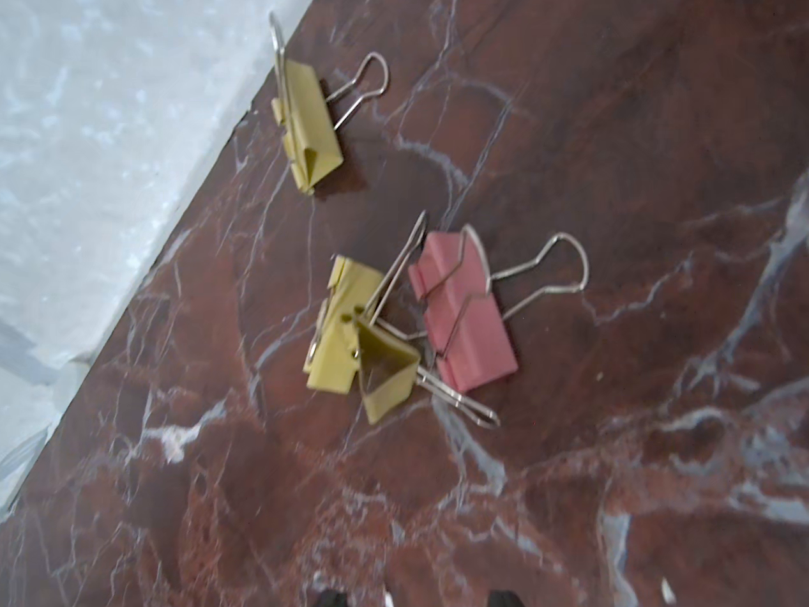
Input: For my lab report, what is the width of the pink clip near (451, 277)? Reply in plain English.
Output: The pink clip near (451, 277) has a width of 2.7 centimetres.
Input: Measure the pink clip near (451, 277) for me, longest side. Reply in plain English.
Output: Taking its longest dimension, the pink clip near (451, 277) measures about 5.1 centimetres.
